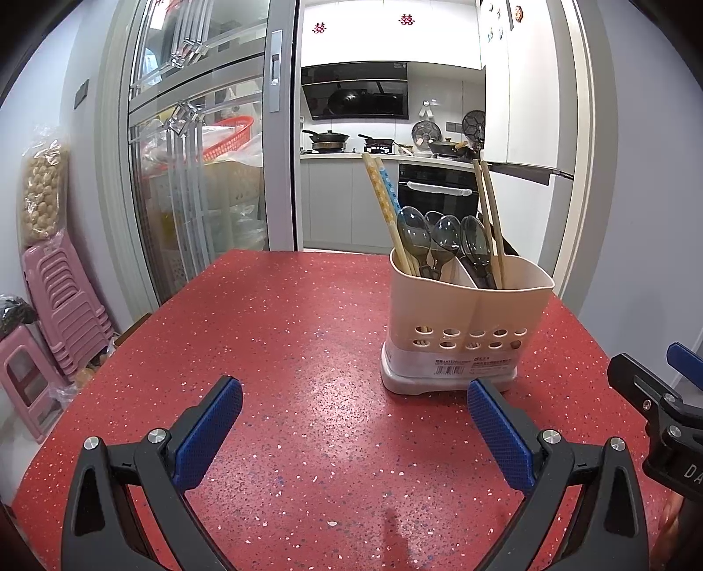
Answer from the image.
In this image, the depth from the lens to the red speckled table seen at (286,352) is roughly 0.322 meters.
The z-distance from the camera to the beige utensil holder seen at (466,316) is 0.212 meters.
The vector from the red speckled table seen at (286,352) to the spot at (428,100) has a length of 2.428 meters.
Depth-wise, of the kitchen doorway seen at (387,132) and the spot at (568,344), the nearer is the spot at (568,344).
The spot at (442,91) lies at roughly 1.732 meters from the camera.
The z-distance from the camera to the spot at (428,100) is 1.809 meters.
